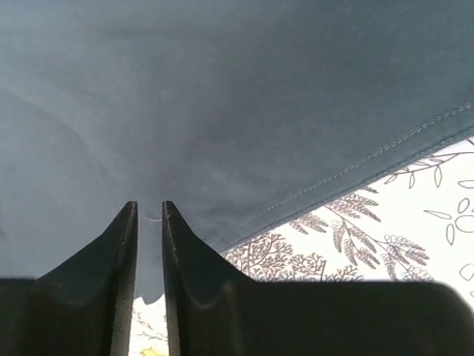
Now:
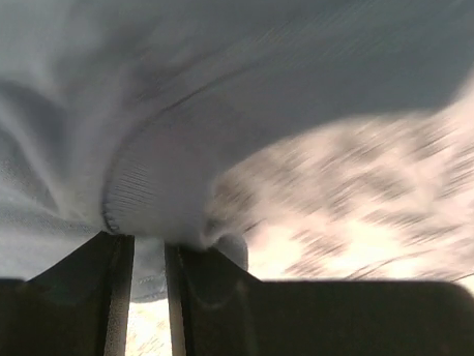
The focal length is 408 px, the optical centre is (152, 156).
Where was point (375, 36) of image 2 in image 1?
out of view
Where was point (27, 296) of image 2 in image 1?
on the gripper
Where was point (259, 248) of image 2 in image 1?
out of view
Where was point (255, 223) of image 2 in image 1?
out of view
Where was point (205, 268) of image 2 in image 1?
on the gripper
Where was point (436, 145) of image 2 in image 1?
out of view
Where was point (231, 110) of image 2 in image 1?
out of view
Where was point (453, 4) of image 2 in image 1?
out of view
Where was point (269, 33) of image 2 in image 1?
out of view
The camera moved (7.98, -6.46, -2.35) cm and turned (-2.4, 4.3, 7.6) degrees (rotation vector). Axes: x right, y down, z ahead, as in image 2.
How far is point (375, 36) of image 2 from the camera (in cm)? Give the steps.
Match in image 1: out of view, so can't triangulate
Depth ≈ 11.5 cm
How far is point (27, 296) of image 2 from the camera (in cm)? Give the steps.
Match in image 1: it moves with the camera, so can't triangulate
Depth ≈ 3.7 cm
